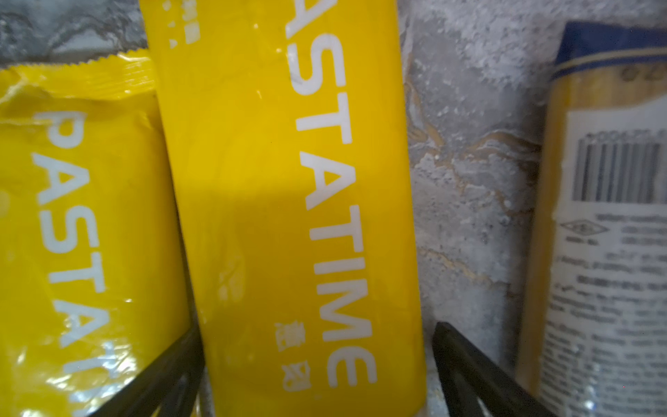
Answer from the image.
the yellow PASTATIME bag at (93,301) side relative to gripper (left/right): left
